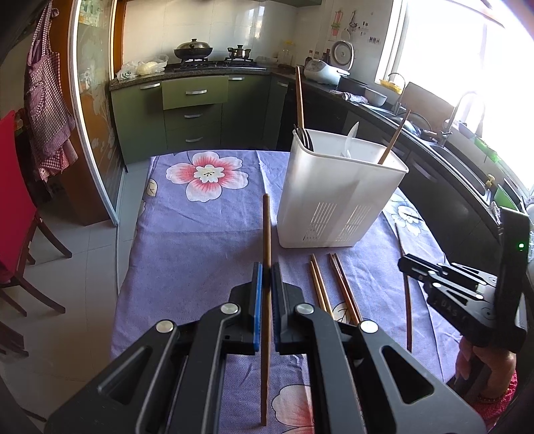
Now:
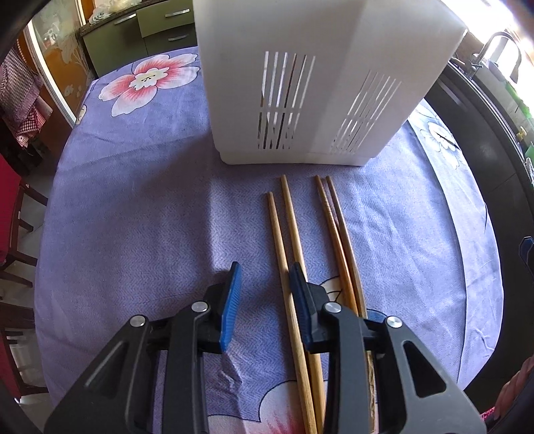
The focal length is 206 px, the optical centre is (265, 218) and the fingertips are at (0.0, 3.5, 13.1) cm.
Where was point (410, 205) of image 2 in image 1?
[382, 264]
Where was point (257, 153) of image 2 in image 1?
[300, 242]
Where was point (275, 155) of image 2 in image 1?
[309, 243]
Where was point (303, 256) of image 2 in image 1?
[327, 294]
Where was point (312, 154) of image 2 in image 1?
[327, 242]
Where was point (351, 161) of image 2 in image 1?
[347, 244]
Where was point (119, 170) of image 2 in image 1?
[211, 243]
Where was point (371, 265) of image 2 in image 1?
[361, 296]
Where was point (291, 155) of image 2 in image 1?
[317, 243]
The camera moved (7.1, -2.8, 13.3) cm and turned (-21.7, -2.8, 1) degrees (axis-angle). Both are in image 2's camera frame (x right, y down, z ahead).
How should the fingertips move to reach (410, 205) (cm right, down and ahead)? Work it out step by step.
Match in image 1: (382, 264)
Lens distortion: too large to triangulate
Depth by eye ≈ 16.0 cm
Right of the camera ≈ 13.9 cm
Down from the camera ≈ -1.2 cm
Offset = (right, down, depth) − fingertips = (13.9, -1.2, 16.0) − (0.0, 3.5, 13.1) = (13.9, -4.7, 2.9) cm
Would closing now pinch that exact spot? no
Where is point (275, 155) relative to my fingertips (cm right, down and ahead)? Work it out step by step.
Match in image 1: (309, 243)
Lens distortion: small
With the camera's turn undone = (309, 243) rotated by (21.7, 2.8, -1) degrees = (321, 163)
Shift in x = 321 − 275 = 46 px
Pixels from centre = 321 − 265 = 56 px
Depth = (focal length × move right − pixels from centre × move ahead) ÷ shift = (206 × 7.1 − 56 × 13.3) ÷ 46 = (1462.6 − 744.8) ÷ 46 = 717.8 ÷ 46 = 15.6 cm
Right of the camera ≈ 0.8 cm
Down from the camera ≈ -4.9 cm
Offset = (right, down, depth) − fingertips = (0.8, -4.9, 15.6) − (0.0, 3.5, 13.1) = (0.8, -8.4, 2.5) cm
Would closing now pinch that exact spot? no
